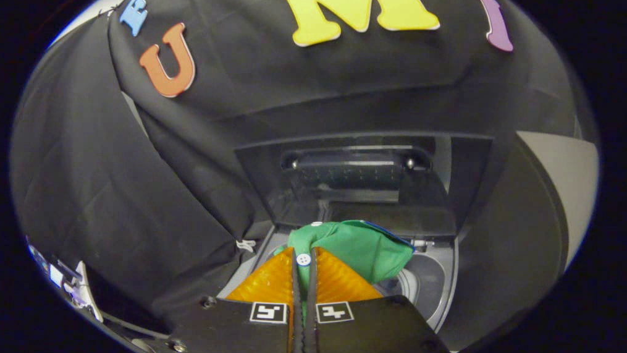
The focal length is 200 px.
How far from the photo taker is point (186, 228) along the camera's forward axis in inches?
34.78

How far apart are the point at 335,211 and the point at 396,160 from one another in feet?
0.509

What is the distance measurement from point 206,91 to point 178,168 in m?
0.465

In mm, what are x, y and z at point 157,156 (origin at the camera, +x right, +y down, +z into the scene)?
(-703, -95, 687)

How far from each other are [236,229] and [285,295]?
3.713ft

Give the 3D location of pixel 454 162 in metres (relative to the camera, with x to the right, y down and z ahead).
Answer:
(0.177, -0.018, 0.202)

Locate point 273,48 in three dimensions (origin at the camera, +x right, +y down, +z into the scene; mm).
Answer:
(-99, -376, 401)

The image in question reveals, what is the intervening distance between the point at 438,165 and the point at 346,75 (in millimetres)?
362

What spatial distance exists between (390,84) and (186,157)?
859mm

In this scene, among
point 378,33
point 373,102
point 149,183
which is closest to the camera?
point 378,33

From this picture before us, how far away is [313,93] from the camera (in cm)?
49.0

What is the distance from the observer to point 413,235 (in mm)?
313

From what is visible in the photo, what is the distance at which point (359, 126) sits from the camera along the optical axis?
54.3 centimetres

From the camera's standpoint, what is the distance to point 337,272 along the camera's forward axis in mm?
104

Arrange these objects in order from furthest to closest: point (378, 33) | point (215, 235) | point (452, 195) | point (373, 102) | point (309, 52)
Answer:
point (215, 235)
point (373, 102)
point (309, 52)
point (378, 33)
point (452, 195)

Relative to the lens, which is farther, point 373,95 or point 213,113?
point 213,113

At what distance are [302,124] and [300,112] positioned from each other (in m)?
0.046

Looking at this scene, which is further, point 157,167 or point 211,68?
point 157,167

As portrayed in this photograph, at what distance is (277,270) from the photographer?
106 millimetres

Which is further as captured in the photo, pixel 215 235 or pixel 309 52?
pixel 215 235

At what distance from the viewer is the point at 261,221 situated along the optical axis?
1.119m

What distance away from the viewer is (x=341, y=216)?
34.3 cm

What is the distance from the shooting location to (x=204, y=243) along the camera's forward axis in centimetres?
99.5
